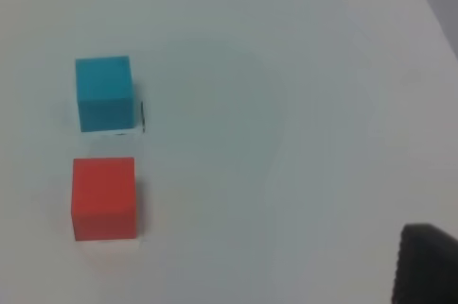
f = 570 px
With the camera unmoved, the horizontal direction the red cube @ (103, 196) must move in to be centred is right.
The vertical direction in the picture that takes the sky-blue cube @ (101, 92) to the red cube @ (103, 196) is down.
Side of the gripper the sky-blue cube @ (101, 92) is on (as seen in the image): left
